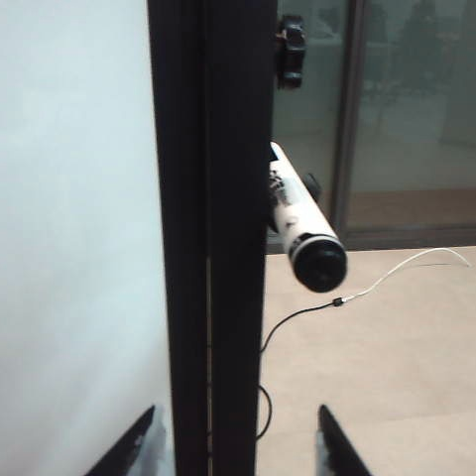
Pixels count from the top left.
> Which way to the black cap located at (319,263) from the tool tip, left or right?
Right
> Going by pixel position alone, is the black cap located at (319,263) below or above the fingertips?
Above
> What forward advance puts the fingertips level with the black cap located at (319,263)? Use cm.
Approx. 3.7 cm
